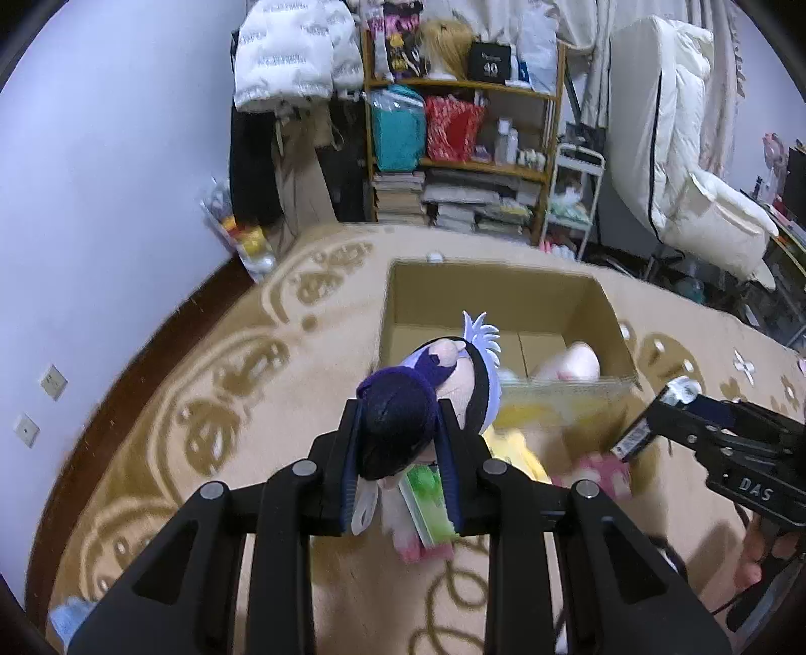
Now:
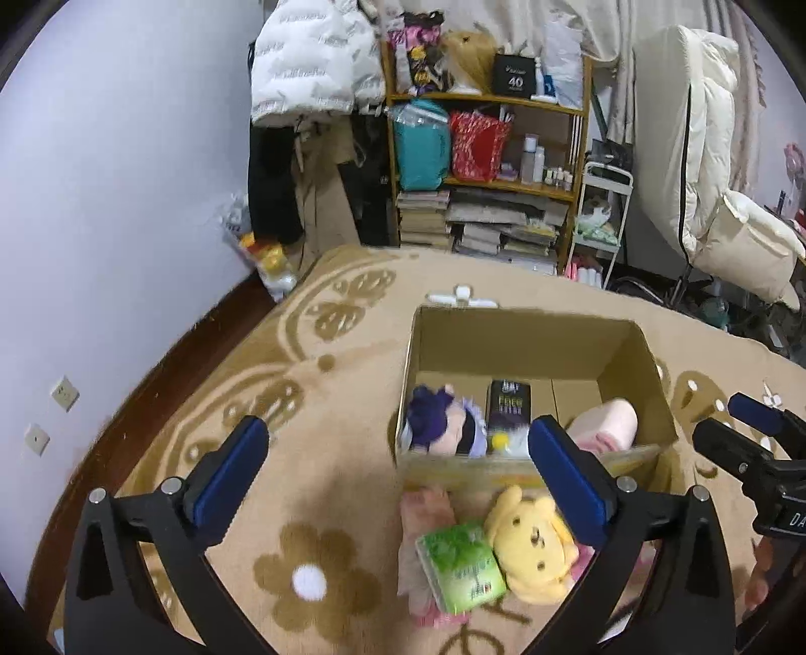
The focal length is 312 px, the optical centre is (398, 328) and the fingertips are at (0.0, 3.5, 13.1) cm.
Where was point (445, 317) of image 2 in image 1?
[418, 270]
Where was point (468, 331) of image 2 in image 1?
[439, 284]
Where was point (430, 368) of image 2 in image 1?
[406, 321]
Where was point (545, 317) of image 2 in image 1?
[508, 270]
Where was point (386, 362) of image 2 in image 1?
[364, 319]
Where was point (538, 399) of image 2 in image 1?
[506, 351]
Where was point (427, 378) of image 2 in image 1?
[403, 330]
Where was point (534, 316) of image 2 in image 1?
[498, 270]
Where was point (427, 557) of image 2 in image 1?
[407, 488]
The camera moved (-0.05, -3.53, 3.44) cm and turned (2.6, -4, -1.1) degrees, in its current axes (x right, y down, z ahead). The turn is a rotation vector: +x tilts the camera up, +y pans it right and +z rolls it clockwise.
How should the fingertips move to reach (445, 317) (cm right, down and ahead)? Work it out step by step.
Match in image 1: (418, 270)
Lens distortion: small
Corrected for the turn = (418, 270) rotated by (-2.6, 4, 1.1) degrees = (441, 285)
Shift in y = 285 − 317 = -32 px
Pixels from centre = 285 − 328 = -43 px
Depth = (focal length × move down − pixels from centre × move ahead) / shift = (312 × (-3.53) − (-43) × 3.44) / (-32) = (-1101.36 − (-147.92)) / (-32) = -953.44 / (-32) = 29.8 cm
Right of the camera = (x − centre x) × depth / focal length = (445 − 398) × 29.8 / 312 = 4.5 cm
Down from the camera = (y − centre y) × depth / focal length = (317 − 328) × 29.8 / 312 = -1.1 cm
Offset = (right, down, depth) − fingertips = (4.5, -1.1, 29.8) − (0.0, 3.5, 13.1) = (4.5, -4.6, 16.7) cm
If I closed now, would that point be between the fingertips? no
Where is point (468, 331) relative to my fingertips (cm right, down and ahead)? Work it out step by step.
Match in image 1: (439, 284)
Lens distortion: small
Corrected for the turn = (439, 284) rotated by (-2.6, 4, 1.1) degrees = (462, 299)
Shift in y = 299 − 331 = -32 px
Pixels from centre = 299 − 328 = -29 px
Depth = (focal length × move down − pixels from centre × move ahead) / shift = (312 × (-3.53) − (-29) × 3.44) / (-32) = (-1101.36 − (-99.76)) / (-32) = -1001.6 / (-32) = 31.3 cm
Right of the camera = (x − centre x) × depth / focal length = (468 − 398) × 31.3 / 312 = 7.0 cm
Down from the camera = (y − centre y) × depth / focal length = (331 − 328) × 31.3 / 312 = 0.3 cm
Offset = (right, down, depth) − fingertips = (7.0, 0.3, 31.3) − (0.0, 3.5, 13.1) = (7.0, -3.2, 18.2) cm
If I closed now, would that point be between the fingertips? no
